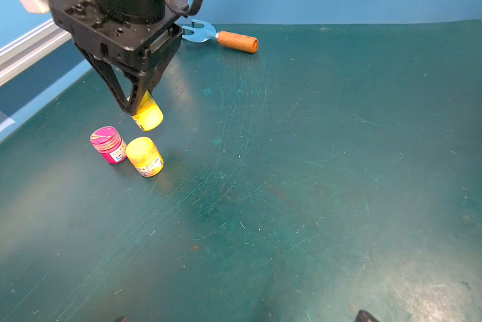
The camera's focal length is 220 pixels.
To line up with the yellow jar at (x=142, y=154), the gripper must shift left.
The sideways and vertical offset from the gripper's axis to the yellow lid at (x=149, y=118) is 10.3 centimetres to the left and 4.4 centimetres up.
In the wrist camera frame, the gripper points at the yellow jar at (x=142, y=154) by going up.
